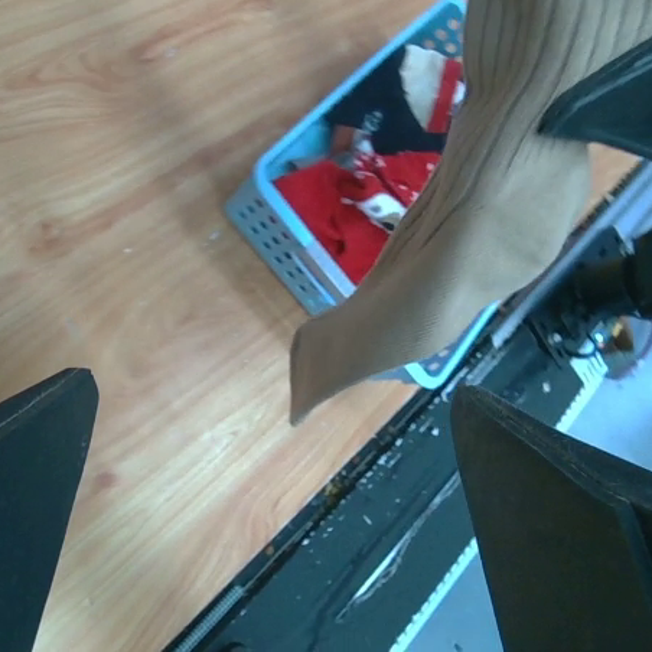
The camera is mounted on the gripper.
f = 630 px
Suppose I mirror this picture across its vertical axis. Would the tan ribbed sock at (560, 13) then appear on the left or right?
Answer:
left
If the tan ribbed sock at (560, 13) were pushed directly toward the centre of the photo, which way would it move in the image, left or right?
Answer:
left
